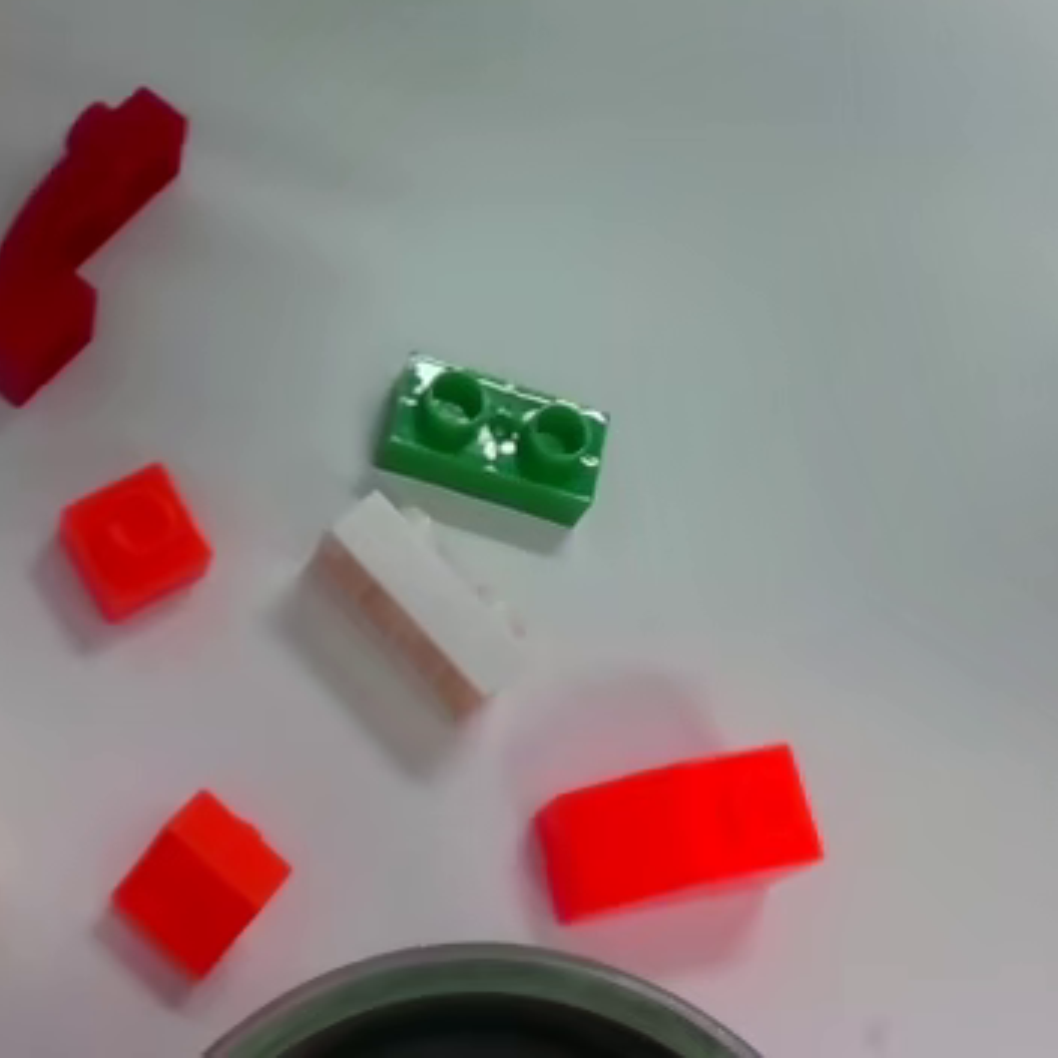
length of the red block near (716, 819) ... 3.5 centimetres.
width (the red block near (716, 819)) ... 1.5 centimetres.
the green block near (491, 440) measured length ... 3.1 centimetres.
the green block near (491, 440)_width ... 1.8 centimetres.
